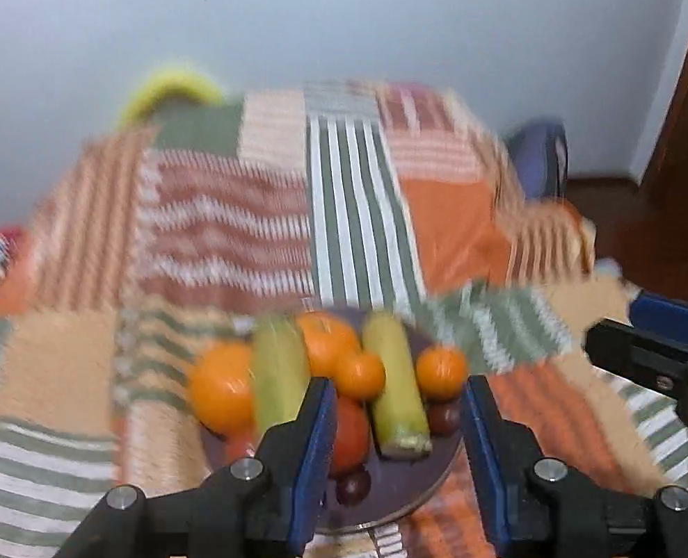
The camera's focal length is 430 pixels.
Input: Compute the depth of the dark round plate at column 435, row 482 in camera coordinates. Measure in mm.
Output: Approximately 236 millimeters.
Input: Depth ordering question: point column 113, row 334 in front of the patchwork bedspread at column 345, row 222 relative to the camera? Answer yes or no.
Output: Yes.
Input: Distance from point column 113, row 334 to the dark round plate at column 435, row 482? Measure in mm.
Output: Approximately 281 millimeters.
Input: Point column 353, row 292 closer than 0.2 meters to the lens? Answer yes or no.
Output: No.
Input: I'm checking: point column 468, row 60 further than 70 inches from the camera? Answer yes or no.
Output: No.
